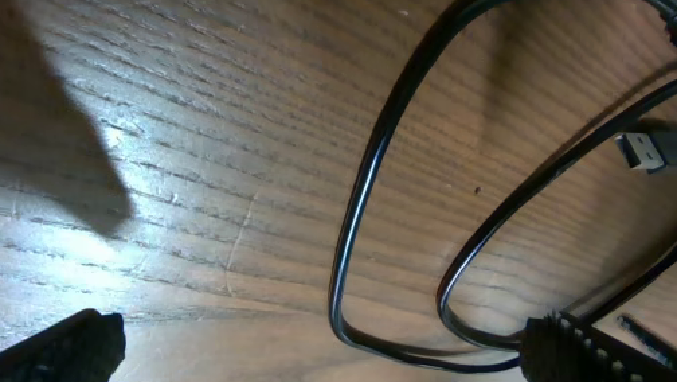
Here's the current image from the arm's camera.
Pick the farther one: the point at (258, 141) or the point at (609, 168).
the point at (609, 168)
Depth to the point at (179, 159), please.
approximately 99 millimeters
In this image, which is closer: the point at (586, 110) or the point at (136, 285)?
the point at (136, 285)
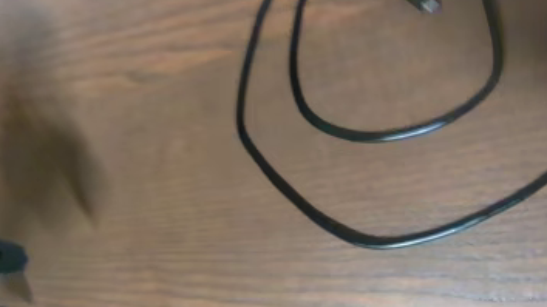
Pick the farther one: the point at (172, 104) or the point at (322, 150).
the point at (172, 104)
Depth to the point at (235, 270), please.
approximately 317 millimeters
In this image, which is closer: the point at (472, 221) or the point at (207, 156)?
the point at (472, 221)
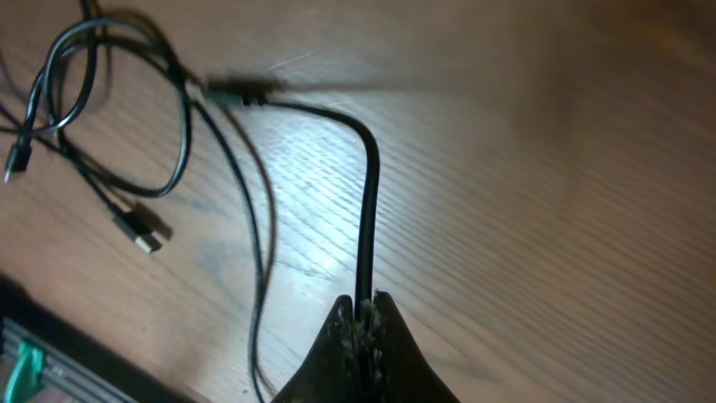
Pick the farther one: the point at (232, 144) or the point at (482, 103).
the point at (232, 144)
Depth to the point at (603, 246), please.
approximately 171 millimeters
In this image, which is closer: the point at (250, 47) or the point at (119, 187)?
the point at (250, 47)
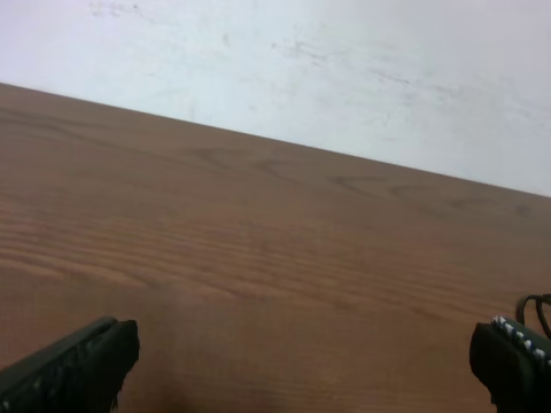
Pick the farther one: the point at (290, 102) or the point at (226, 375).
the point at (290, 102)
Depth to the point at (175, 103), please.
approximately 583 millimeters
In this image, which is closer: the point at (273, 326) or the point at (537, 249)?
the point at (273, 326)
